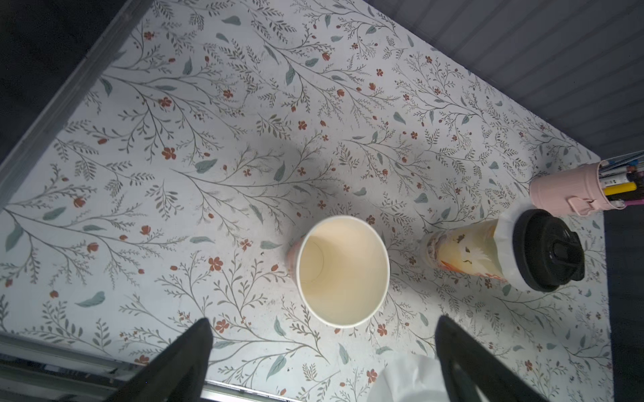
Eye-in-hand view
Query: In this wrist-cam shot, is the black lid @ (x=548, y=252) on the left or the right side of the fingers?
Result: right
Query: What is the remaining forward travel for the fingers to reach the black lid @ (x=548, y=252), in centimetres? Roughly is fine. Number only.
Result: 13
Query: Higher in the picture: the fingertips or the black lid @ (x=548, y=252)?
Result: the black lid @ (x=548, y=252)
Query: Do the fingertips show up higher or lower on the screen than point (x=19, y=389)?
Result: higher
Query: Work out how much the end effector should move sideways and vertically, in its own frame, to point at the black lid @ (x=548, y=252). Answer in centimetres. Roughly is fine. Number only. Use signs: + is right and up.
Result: 25, -7
